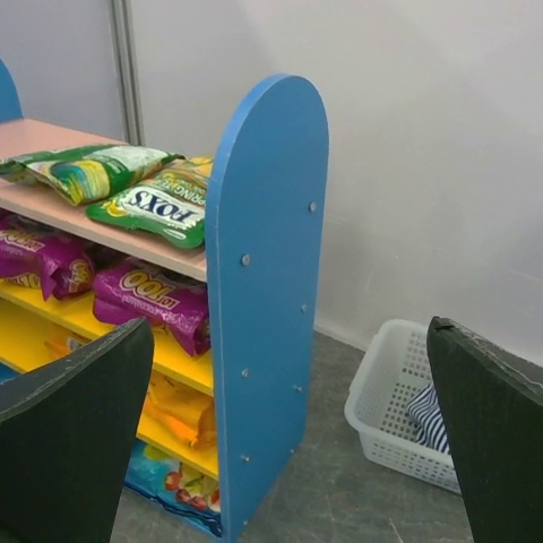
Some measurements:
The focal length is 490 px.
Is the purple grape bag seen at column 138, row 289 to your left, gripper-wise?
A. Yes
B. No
A

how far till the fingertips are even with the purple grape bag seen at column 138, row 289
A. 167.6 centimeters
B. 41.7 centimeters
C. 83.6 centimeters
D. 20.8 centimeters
D

